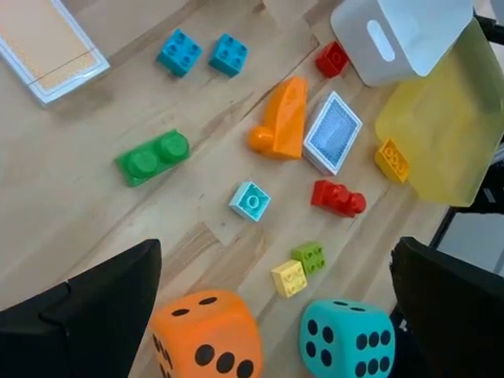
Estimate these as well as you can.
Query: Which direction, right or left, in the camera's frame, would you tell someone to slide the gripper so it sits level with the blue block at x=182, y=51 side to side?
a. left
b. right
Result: a.
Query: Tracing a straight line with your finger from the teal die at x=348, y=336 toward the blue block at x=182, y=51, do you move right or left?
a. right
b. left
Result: b.
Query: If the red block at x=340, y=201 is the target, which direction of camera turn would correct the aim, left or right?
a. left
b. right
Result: b.
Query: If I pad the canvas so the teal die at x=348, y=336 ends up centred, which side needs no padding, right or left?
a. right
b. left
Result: b.
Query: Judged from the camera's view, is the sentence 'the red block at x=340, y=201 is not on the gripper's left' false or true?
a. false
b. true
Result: b.
